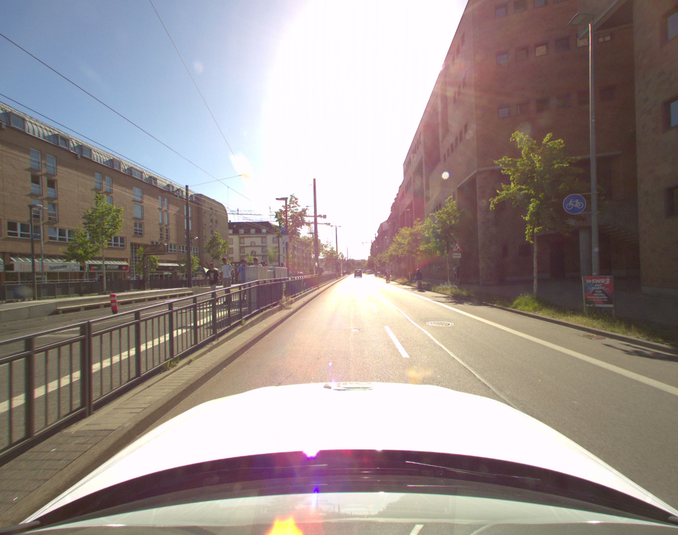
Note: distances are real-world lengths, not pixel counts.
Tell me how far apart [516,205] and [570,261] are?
1637cm

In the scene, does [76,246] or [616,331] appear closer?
[616,331]

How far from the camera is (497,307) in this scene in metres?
12.0

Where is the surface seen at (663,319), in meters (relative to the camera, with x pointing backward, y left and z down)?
(-7.69, -8.59, 1.36)

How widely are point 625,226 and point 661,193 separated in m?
7.26

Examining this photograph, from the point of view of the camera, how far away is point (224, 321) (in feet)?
21.0

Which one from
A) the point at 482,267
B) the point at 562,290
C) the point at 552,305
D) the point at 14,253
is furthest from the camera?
the point at 14,253

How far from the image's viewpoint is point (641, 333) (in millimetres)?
6525

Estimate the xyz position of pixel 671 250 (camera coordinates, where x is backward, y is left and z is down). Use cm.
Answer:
(-1123, -1281, -66)

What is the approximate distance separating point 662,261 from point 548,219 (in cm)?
655

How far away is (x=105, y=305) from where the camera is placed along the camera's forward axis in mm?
11139

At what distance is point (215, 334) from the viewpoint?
5835mm

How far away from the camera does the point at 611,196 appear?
65.5ft

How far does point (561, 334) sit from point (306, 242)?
2417 centimetres

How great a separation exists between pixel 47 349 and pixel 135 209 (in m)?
55.7

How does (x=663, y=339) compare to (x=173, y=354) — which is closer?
(x=173, y=354)

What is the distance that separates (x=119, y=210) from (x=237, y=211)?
10.5 m

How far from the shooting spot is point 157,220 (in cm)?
5321

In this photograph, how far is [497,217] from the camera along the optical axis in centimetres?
2577

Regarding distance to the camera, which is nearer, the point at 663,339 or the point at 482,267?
the point at 663,339

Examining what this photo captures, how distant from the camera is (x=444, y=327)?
7.99 metres

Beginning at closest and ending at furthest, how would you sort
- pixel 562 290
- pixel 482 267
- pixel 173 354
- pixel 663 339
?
pixel 173 354 < pixel 663 339 < pixel 562 290 < pixel 482 267

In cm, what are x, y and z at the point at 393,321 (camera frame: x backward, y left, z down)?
(-916, -170, 165)
